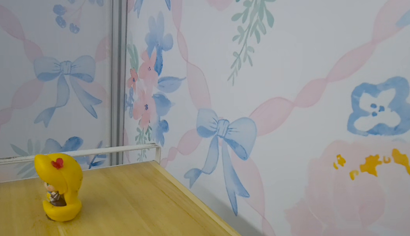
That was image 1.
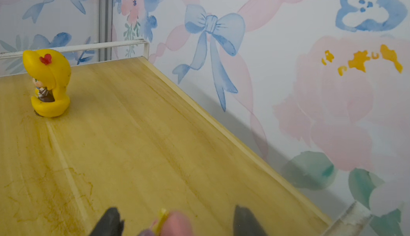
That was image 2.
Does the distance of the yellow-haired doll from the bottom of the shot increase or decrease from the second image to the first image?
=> decrease
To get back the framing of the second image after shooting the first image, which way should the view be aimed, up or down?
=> down
